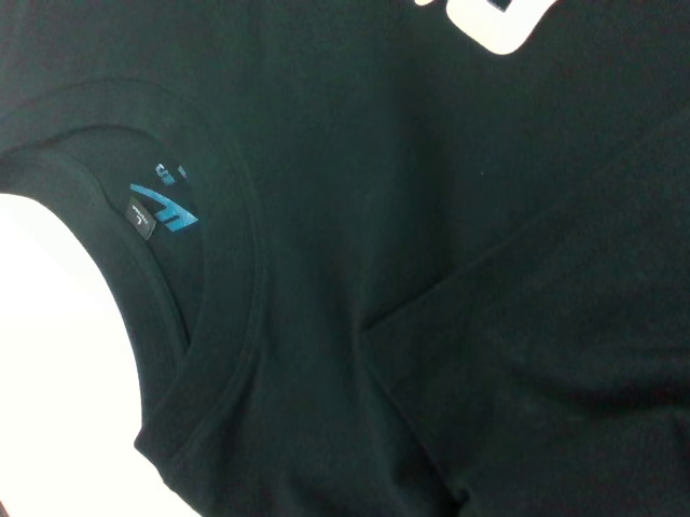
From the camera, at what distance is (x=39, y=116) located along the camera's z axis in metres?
0.35

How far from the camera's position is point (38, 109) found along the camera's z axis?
13.72 inches

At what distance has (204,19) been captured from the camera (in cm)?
31.2

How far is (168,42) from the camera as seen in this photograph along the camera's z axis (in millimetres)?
318
